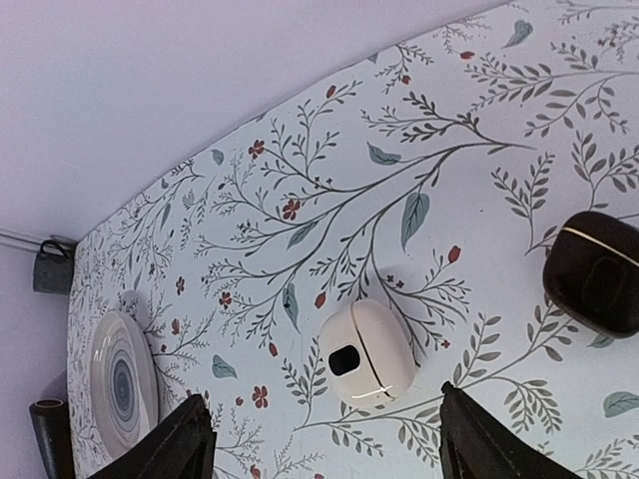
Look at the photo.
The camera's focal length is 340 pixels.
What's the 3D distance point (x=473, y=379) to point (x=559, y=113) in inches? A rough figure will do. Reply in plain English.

It comes to 6 inches.

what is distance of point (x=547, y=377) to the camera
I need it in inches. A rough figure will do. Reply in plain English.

I'd estimate 5 inches.

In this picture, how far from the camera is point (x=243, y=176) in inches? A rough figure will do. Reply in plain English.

The depth is 11 inches.

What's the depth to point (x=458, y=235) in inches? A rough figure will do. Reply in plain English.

About 6 inches from the camera.

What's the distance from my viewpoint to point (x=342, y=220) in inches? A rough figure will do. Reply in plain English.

That's 8 inches.

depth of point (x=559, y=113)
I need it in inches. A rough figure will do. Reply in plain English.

Somewhere near 5 inches.

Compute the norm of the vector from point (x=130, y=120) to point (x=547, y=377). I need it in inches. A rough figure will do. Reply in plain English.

Roughly 15 inches.

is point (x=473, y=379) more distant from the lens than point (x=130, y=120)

No.

